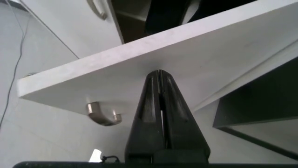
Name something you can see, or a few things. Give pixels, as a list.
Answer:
- door handle (103,114)

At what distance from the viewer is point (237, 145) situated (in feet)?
2.805

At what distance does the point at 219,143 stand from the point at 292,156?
354mm

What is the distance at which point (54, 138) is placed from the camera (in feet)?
3.110

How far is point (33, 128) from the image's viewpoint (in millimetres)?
976

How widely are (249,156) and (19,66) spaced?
1.620 metres

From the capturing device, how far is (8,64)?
111.7 cm

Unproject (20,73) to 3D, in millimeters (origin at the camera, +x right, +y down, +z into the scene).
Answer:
(-907, -71, 1081)

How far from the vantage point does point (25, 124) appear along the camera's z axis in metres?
0.986

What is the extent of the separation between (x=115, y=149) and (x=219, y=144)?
60.6 cm

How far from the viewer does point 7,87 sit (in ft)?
3.475

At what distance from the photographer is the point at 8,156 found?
3.117 feet

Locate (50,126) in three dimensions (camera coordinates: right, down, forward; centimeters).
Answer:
(-61.8, 27.7, 96.8)

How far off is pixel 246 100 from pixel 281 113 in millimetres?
209

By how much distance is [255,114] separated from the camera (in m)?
0.519
